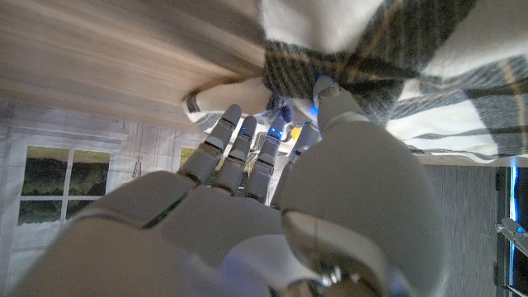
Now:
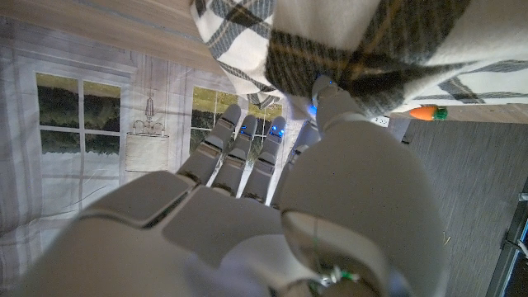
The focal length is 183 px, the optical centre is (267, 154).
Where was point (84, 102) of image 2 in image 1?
[72, 170]
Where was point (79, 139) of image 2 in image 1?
[61, 206]
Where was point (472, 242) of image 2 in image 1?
[467, 279]
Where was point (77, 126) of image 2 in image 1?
[61, 193]
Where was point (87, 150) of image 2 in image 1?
[68, 217]
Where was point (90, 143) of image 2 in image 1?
[72, 209]
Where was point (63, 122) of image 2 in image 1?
[46, 191]
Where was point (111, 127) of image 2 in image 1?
[97, 191]
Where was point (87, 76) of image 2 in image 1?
[79, 145]
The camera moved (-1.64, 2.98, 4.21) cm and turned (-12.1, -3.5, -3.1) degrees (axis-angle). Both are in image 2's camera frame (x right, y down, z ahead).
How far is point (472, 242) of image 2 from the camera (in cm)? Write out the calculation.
In image 1: (467, 279)
Lens distortion: small, but non-square pixels can throw off triangulation
Depth by eye ≈ 140.2 cm
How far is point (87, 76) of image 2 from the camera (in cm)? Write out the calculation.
In image 1: (79, 145)
Lens distortion: small, but non-square pixels can throw off triangulation
Depth by eye ≈ 49.0 cm
